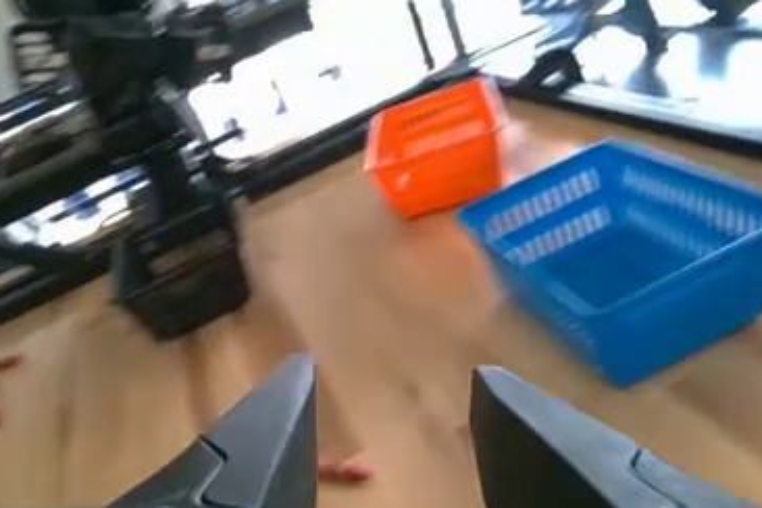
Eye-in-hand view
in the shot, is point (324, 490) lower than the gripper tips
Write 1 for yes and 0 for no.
1.
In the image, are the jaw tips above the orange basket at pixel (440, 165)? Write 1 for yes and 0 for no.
0.
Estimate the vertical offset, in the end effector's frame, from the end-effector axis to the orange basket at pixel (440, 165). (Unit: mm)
Go 52 millimeters down.
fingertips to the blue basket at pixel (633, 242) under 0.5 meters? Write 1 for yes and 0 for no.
1
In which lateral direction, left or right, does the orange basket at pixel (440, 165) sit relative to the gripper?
Right, that's it.
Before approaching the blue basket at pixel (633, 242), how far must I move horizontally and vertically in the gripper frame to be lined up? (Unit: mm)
Shift 161 millimeters right and 70 millimeters down.
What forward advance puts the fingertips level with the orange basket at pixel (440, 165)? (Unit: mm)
Close to 432 millimeters.
